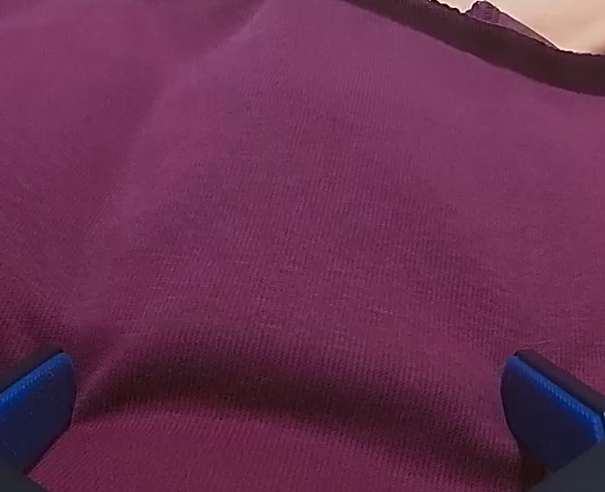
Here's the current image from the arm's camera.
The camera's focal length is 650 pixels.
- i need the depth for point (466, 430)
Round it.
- 15 cm
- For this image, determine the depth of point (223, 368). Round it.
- 15 cm
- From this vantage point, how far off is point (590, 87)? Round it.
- 25 cm
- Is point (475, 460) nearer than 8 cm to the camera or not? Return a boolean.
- false
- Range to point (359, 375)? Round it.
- 15 cm
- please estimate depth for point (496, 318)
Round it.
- 17 cm
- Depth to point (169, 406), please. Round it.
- 15 cm
